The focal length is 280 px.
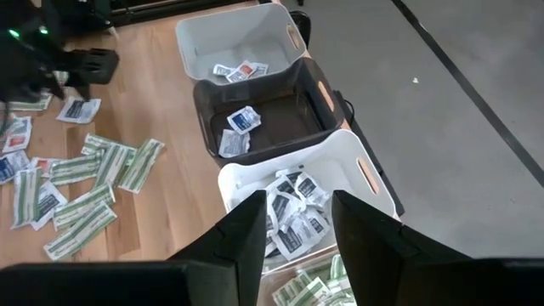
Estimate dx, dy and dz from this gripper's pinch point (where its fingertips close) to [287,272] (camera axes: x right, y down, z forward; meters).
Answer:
(0.003, 0.137, 0.245)

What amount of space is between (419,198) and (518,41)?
4.827 ft

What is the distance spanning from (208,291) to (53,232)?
0.454m

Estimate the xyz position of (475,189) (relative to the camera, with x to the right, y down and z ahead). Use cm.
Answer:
(97.6, 18.6, 134.0)

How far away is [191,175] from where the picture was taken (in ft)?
1.386

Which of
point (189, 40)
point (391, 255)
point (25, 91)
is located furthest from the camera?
point (189, 40)

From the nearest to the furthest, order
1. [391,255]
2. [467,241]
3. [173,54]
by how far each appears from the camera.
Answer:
1. [391,255]
2. [173,54]
3. [467,241]

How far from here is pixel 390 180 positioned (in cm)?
133.9

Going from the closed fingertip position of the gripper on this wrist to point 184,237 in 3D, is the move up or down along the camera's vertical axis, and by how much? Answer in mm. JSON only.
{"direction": "down", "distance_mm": 100}

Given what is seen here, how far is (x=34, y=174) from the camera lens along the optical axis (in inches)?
16.00

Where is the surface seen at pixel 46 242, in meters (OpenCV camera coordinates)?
(-0.313, 0.122, 0.367)

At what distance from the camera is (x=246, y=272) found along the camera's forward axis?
68 mm

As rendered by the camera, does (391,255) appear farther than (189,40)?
No

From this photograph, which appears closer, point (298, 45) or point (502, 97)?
point (298, 45)

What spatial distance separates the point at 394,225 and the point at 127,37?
0.623m

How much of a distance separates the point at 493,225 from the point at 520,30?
4.971ft

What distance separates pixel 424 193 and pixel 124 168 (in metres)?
1.316

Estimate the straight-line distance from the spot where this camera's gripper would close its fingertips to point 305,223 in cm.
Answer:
27.0

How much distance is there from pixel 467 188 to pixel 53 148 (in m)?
1.593

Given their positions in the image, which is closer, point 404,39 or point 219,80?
point 219,80

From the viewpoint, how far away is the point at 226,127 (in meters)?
0.457

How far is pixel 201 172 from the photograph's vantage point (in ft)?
1.393

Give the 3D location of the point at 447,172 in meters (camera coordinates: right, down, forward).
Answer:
(0.857, 0.105, 1.374)

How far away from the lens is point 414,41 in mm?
1792

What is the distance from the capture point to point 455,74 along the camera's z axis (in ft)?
5.516

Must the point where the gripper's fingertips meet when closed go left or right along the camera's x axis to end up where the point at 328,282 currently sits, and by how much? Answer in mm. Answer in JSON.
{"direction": "right", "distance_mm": 52}

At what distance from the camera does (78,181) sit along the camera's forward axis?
406 mm
